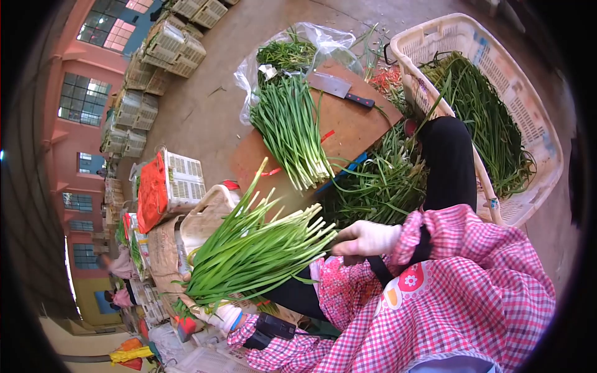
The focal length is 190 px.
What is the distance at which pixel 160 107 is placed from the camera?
89.92 inches

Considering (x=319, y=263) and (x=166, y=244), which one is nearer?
(x=319, y=263)

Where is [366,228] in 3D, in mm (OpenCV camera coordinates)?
(132, 82, 313)

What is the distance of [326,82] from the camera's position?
1.982 ft

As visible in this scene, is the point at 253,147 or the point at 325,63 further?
the point at 253,147

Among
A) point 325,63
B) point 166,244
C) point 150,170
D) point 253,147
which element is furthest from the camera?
point 150,170

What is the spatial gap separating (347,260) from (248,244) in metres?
0.198

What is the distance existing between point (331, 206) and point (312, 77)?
484 mm

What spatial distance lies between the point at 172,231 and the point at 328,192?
3.288 ft

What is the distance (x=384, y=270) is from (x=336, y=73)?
0.629 m

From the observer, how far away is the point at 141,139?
8.442 ft

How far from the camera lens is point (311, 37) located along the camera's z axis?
67.4 centimetres

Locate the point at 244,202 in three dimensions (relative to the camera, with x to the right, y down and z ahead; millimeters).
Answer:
(-86, 37, 339)

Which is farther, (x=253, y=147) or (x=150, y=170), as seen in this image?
(x=150, y=170)

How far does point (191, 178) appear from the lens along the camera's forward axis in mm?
1289

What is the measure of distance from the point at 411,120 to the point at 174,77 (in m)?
2.791

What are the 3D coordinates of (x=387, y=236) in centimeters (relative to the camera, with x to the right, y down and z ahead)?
(16.0, 9.2, 28.5)

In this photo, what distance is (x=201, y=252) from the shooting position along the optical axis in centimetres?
30.5

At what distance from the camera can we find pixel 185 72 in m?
1.753

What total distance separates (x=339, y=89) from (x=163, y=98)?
296.8cm

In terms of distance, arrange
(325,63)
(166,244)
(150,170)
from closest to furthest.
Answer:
1. (325,63)
2. (166,244)
3. (150,170)

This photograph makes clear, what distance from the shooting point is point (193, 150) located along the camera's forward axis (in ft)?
5.150

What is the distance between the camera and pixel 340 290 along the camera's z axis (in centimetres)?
40.8
